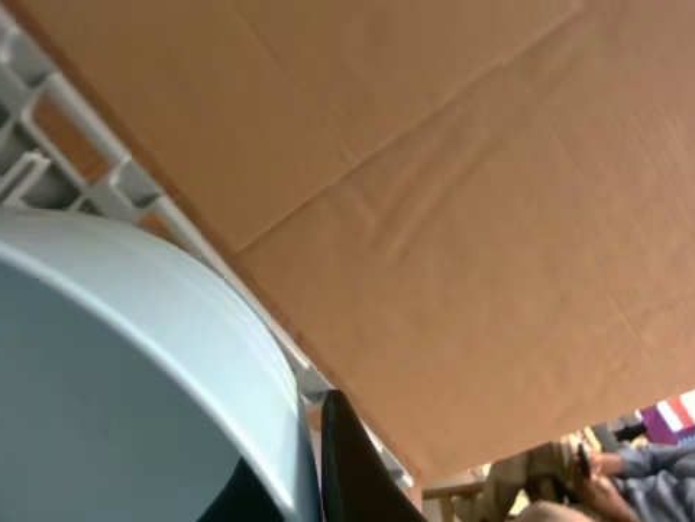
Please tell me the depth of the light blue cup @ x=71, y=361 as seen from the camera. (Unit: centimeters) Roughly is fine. 11 cm, roughly.
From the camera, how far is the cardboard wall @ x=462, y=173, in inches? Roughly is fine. It's about 18 in away.
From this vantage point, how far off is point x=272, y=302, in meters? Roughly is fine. Depth: 0.55 m.
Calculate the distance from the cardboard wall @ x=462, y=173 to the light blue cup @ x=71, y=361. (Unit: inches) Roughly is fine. About 16 in.
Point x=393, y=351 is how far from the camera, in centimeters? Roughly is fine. That's 56 cm.
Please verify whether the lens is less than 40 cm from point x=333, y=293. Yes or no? no
